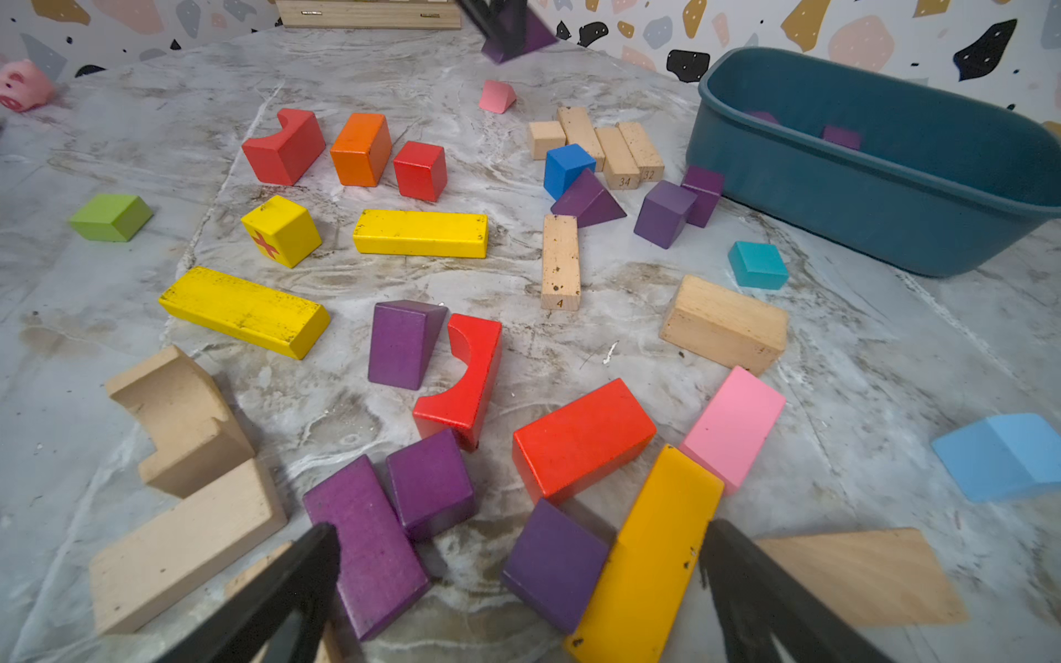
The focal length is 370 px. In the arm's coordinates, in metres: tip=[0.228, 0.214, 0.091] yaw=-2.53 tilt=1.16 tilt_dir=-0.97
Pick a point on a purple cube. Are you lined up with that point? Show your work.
Purple cube: pixel (557, 558)
Where the gripper would land if it went straight down: (520, 574)
Error right in the picture ~ 0.013 m
Error up in the picture ~ 0.005 m
Picture right, in the arm's axes = (cos(yaw), sin(yaw)) = (cos(-2.53), sin(-2.53)) = (-0.819, -0.574)
Picture up, in the arm's axes = (-sin(yaw), cos(yaw)) = (0.574, -0.819)
Move = error right * picture right + error up * picture up = 0.013 * (-0.819, -0.574) + 0.005 * (0.574, -0.819) = (-0.008, -0.012) m
Target = tip + move = (0.228, 0.214) + (-0.008, -0.012) = (0.220, 0.202) m
Length of the move = sqrt((-0.008)**2 + (-0.012)**2) = 0.014 m
Lined up (within 0.02 m)? 0.014 < 0.02, so yes
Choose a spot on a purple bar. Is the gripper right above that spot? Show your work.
Purple bar: pixel (384, 581)
Where the gripper would land if it went straight down: (520, 574)
Error right in the picture ~ -0.050 m
Error up in the picture ~ 0.000 m
Picture right, in the arm's axes = (cos(yaw), sin(yaw)) = (cos(-2.53), sin(-2.53)) = (-0.819, -0.574)
Picture up, in the arm's axes = (-sin(yaw), cos(yaw)) = (0.574, -0.819)
Move = error right * picture right + error up * picture up = -0.050 * (-0.819, -0.574) + 0.000 * (0.574, -0.819) = (0.041, 0.029) m
Target = tip + move = (0.228, 0.214) + (0.041, 0.029) = (0.269, 0.243) m
Length of the move = sqrt(0.041**2 + 0.029**2) = 0.050 m
Lined up (within 0.02 m)? 0.050 >= 0.02, so no
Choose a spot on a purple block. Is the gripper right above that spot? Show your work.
Purple block: pixel (429, 475)
Where the gripper would land if it went straight down: (520, 574)
Error right in the picture ~ -0.038 m
Error up in the picture ~ 0.031 m
Picture right, in the arm's axes = (cos(yaw), sin(yaw)) = (cos(-2.53), sin(-2.53)) = (-0.819, -0.574)
Picture up, in the arm's axes = (-sin(yaw), cos(yaw)) = (0.574, -0.819)
Move = error right * picture right + error up * picture up = -0.038 * (-0.819, -0.574) + 0.031 * (0.574, -0.819) = (0.049, -0.004) m
Target = tip + move = (0.228, 0.214) + (0.049, -0.004) = (0.277, 0.210) m
Length of the move = sqrt(0.049**2 + (-0.004)**2) = 0.049 m
Lined up (within 0.02 m)? 0.049 >= 0.02, so no
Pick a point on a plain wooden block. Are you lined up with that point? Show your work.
Plain wooden block: pixel (724, 325)
Where the gripper would land if it went straight down: (520, 574)
Error right in the picture ~ 0.109 m
Error up in the picture ~ 0.112 m
Picture right, in the arm's axes = (cos(yaw), sin(yaw)) = (cos(-2.53), sin(-2.53)) = (-0.819, -0.574)
Picture up, in the arm's axes = (-sin(yaw), cos(yaw)) = (0.574, -0.819)
Move = error right * picture right + error up * picture up = 0.109 * (-0.819, -0.574) + 0.112 * (0.574, -0.819) = (-0.025, -0.154) m
Target = tip + move = (0.228, 0.214) + (-0.025, -0.154) = (0.203, 0.060) m
Length of the move = sqrt((-0.025)**2 + (-0.154)**2) = 0.156 m
Lined up (within 0.02 m)? 0.156 >= 0.02, so no
